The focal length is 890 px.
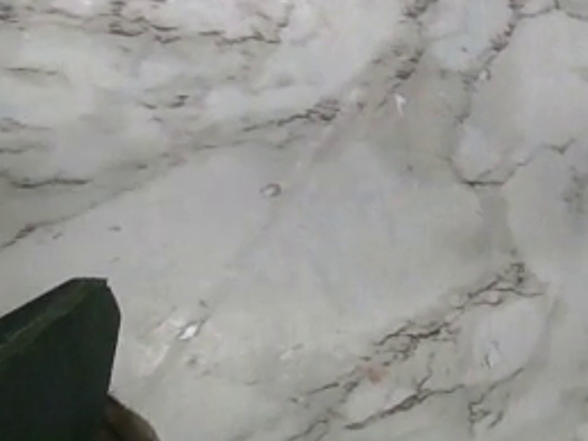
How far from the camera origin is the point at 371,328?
271 mm

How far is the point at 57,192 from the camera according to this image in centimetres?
21.9

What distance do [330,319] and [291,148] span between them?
0.052 metres

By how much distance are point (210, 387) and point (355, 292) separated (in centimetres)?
5.3

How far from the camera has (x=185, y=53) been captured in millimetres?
233

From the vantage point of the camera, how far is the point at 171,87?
9.13 inches

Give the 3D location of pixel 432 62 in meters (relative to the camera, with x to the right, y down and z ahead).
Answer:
(0.043, -0.049, 0.275)

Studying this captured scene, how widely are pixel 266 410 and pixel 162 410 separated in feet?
0.104

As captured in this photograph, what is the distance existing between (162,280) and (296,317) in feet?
0.140

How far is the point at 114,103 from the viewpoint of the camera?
22.5 centimetres

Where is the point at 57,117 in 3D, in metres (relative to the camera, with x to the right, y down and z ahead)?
(-0.055, -0.024, 0.218)

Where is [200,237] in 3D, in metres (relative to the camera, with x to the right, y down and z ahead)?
(-0.024, 0.005, 0.239)

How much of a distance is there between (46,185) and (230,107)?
52mm

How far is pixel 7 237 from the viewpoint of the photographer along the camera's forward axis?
0.214m

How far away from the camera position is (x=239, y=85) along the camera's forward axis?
0.793 ft

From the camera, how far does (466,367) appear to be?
0.293 metres

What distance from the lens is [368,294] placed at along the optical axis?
10.62 inches
